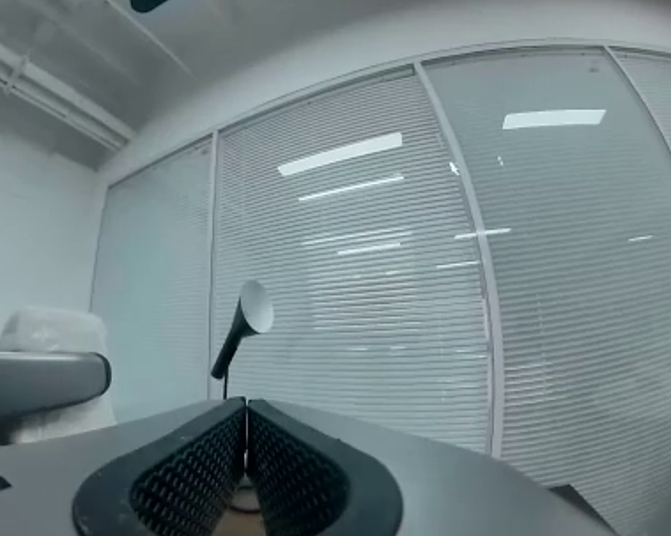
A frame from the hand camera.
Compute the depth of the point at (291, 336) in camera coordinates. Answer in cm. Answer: 95.4 centimeters
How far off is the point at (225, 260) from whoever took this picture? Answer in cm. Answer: 108.6 centimeters
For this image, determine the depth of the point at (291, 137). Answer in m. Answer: 1.162 meters
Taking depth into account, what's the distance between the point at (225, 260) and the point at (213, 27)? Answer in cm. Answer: 196.7 centimeters
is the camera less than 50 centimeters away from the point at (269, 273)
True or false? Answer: false
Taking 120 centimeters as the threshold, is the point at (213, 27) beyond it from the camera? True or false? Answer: true
